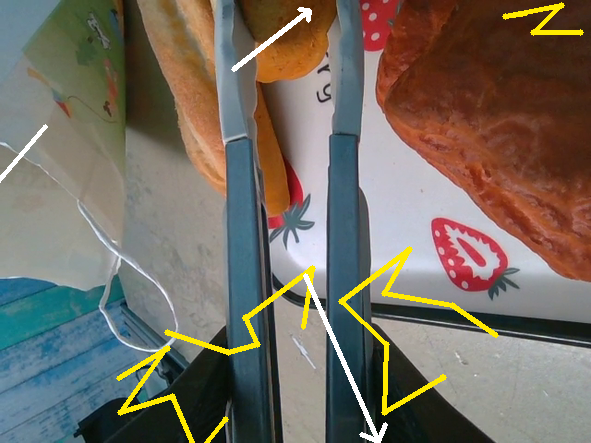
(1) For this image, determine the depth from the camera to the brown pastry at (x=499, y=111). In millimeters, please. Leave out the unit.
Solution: 103
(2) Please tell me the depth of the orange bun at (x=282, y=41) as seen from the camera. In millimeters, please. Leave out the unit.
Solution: 115
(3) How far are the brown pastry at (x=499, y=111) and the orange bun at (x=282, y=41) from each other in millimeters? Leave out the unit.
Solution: 69
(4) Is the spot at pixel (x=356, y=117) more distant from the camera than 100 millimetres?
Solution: no
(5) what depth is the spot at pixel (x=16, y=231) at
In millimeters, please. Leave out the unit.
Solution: 320
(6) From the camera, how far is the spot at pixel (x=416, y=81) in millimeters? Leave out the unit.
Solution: 117
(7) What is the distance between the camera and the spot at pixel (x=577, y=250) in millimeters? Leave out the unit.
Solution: 109
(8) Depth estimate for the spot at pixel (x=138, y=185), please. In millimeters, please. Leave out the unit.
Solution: 477
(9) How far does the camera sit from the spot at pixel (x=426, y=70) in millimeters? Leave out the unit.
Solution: 114
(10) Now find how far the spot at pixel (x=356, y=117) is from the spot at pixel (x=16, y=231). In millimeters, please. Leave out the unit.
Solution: 357
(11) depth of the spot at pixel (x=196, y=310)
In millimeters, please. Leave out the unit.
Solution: 459
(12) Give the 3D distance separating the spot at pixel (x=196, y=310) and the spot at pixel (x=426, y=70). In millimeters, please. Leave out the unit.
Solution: 416
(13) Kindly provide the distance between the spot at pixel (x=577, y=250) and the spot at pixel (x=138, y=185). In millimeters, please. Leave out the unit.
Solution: 474
